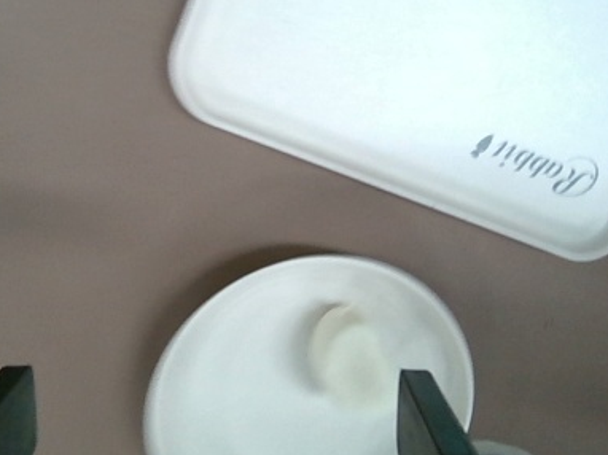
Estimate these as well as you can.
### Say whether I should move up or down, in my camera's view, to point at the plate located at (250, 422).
Down

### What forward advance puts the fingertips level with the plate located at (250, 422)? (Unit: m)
0.208 metres

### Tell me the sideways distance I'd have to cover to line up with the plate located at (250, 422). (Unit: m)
0.007 metres to the right

